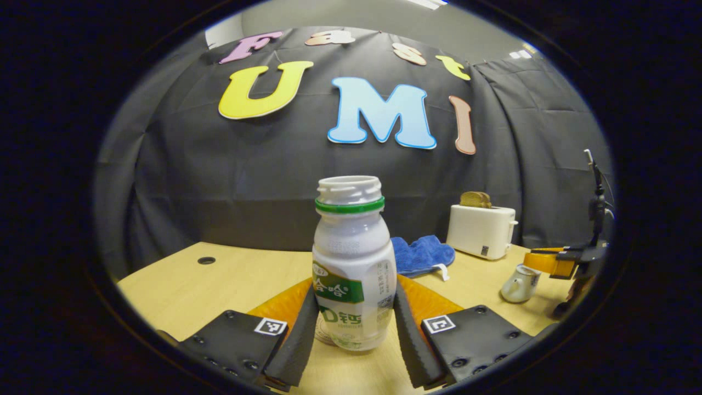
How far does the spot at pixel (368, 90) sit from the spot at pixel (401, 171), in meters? about 0.361 meters
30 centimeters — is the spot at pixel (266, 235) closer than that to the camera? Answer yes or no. no
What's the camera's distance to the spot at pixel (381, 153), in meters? about 0.540 meters
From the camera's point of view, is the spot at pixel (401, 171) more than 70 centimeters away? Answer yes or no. no
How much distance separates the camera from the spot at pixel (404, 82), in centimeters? about 54.5 centimeters
